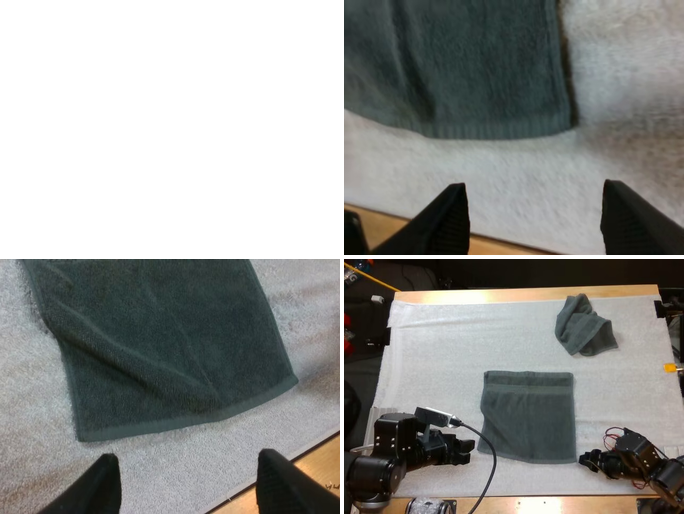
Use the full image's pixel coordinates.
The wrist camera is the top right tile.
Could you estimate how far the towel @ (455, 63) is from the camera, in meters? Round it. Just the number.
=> 0.25
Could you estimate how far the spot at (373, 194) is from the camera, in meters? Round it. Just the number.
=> 0.39
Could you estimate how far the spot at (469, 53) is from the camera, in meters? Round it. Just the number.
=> 0.23
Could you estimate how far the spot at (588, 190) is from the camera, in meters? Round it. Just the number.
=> 0.20
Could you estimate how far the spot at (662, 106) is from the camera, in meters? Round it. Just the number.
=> 0.16
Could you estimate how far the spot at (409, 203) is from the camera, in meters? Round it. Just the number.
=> 0.34
